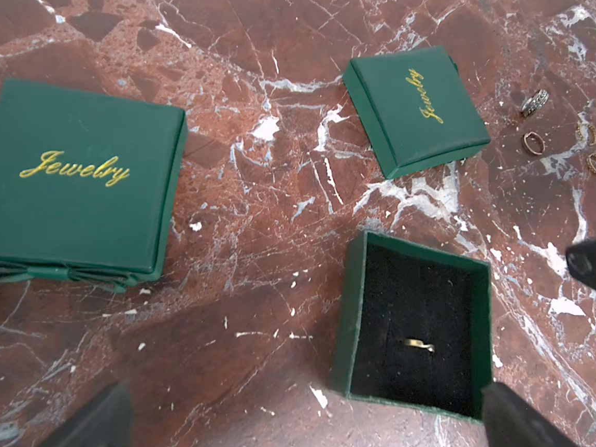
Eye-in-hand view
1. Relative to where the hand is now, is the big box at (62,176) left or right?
Left.
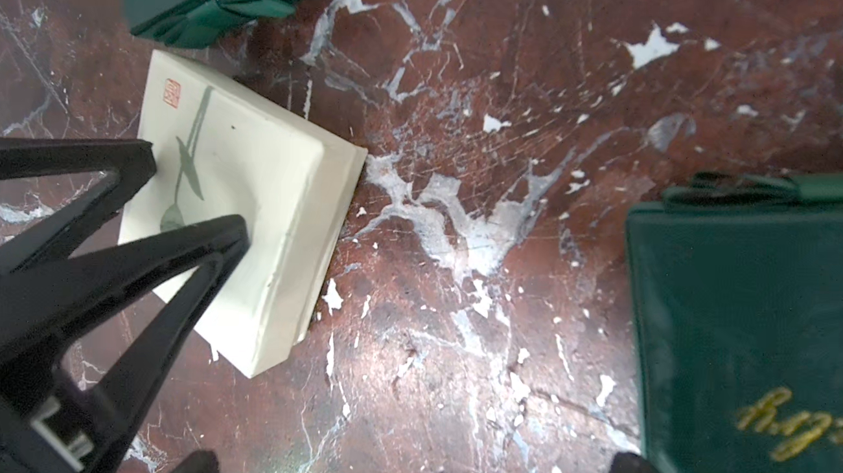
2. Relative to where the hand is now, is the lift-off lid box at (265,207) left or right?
Left.
